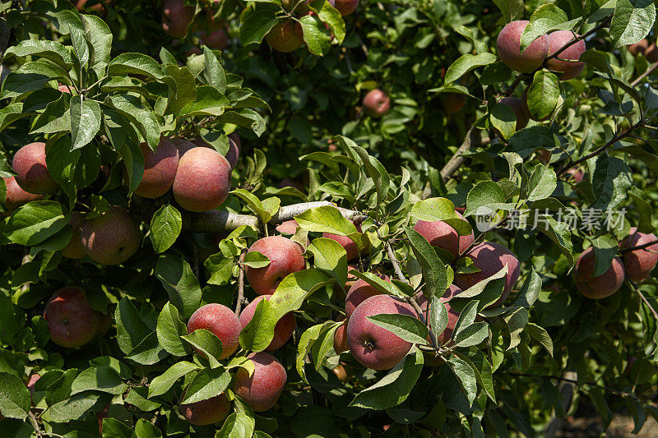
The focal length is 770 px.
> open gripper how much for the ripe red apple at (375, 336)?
6.6 centimeters
